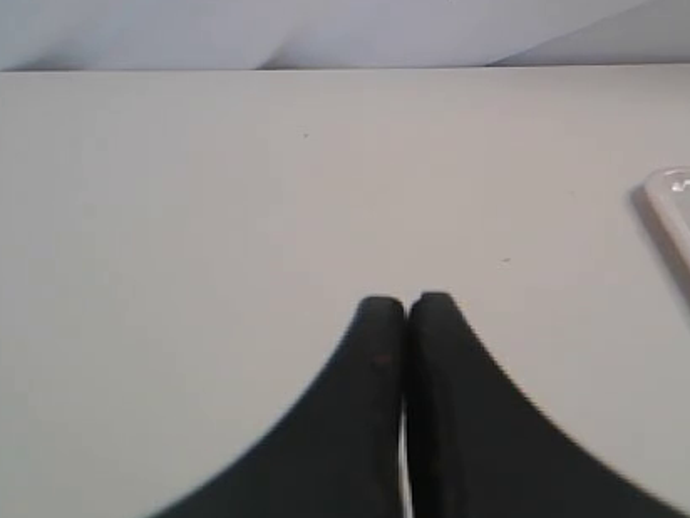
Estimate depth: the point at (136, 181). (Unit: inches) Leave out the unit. 21.0
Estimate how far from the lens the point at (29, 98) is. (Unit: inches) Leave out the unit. 25.5
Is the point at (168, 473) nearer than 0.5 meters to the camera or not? Yes
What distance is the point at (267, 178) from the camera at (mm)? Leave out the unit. 528
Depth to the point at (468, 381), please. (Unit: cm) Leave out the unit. 9.3
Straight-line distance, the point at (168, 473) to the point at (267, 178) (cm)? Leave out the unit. 22.7
